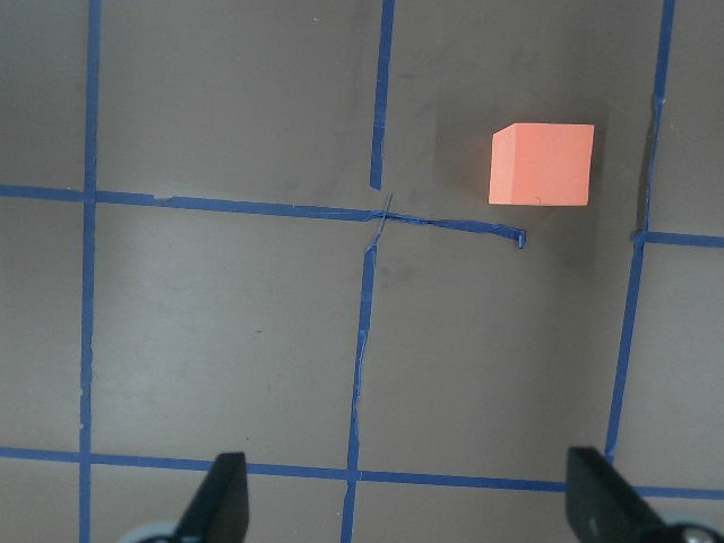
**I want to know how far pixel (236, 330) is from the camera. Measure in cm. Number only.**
46.6

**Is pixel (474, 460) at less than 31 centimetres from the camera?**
No.

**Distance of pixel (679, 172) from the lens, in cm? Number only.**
45.6

